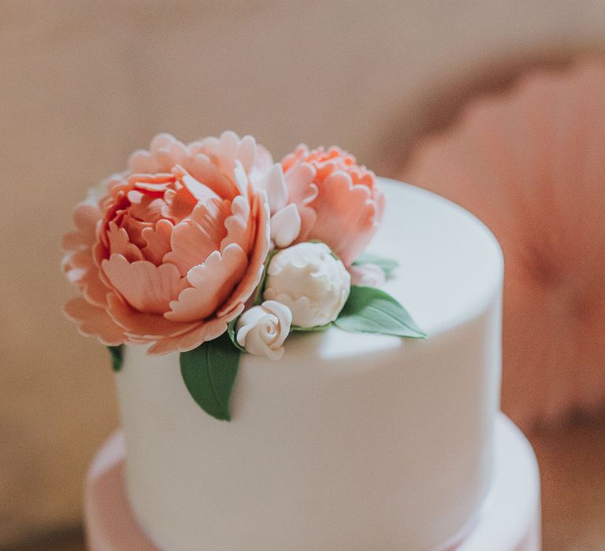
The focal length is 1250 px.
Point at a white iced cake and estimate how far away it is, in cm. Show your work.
Pixel: (337, 416)
Opposite edges: (145, 532), (498, 312)
Size in pixels = sqrt((498 - 145)^2 + (532 - 312)^2) = 416 px
Real size: about 16.5 cm
Distance = focal length * real size / size in pixels = 1250 * 16.5 / 416 = 49.6 cm
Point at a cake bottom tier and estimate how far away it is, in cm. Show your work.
Pixel: (482, 534)
Opposite edges: (85, 506), (539, 500)
Size in pixels = sqrt((539 - 85)^2 + (506 - 500)^2) = 454 px
Real size: about 20.4 cm
Distance = focal length * real size / size in pixels = 1250 * 20.4 / 454 = 56.2 cm
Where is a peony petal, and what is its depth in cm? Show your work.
Pixel: (257, 254)
Opposite edges: (224, 314), (263, 191)
Size in pixels = sqrt((263 - 224)^2 + (314 - 191)^2) = 129 px
Real size: about 4.8 cm
Distance = focal length * real size / size in pixels = 1250 * 4.8 / 129 = 46.5 cm
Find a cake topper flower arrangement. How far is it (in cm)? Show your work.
Pixel: (227, 257)
Opposite edges: (66, 267), (394, 264)
Size in pixels = sqrt((394 - 66)^2 + (267 - 264)^2) = 328 px
Real size: about 12.5 cm
Distance = focal length * real size / size in pixels = 1250 * 12.5 / 328 = 47.6 cm
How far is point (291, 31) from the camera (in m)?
0.640
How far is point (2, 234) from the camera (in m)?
0.626
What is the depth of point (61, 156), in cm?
62.3
